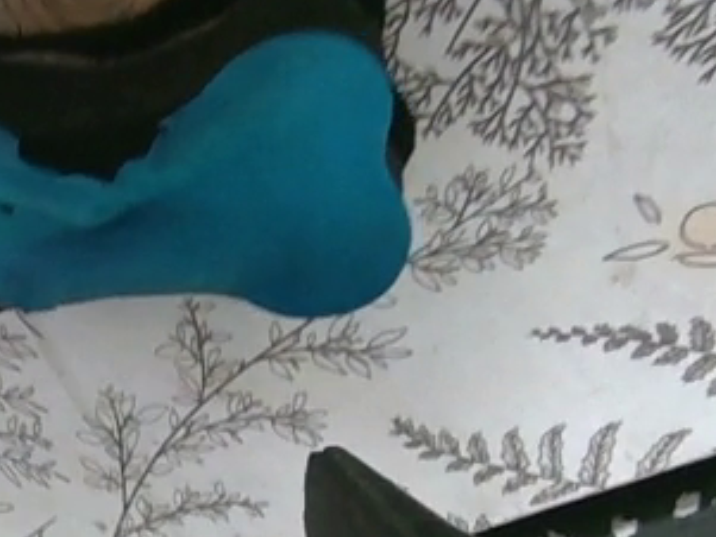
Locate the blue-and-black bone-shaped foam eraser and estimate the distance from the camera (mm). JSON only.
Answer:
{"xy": [151, 167], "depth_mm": 121}

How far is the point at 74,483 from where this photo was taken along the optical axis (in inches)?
7.46

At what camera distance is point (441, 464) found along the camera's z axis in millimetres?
177

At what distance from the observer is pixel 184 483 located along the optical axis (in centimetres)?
18.6

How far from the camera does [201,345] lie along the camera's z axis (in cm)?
16.7

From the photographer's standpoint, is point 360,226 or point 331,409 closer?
point 360,226

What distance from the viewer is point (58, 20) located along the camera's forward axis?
13.8cm

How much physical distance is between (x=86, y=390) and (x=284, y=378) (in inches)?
1.41

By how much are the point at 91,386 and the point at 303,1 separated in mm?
84

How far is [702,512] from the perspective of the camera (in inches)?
6.89

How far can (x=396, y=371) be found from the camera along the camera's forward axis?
0.547 ft

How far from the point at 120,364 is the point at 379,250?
0.064 metres

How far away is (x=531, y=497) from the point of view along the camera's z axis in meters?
0.179

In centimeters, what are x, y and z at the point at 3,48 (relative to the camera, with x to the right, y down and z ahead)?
(-4.9, -3.1, 13.7)

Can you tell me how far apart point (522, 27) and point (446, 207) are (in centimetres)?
2.7

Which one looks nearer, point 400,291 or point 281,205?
point 281,205

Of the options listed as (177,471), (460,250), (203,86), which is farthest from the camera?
(177,471)

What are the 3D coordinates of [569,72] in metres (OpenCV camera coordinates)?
(0.025, -0.024, 0.138)
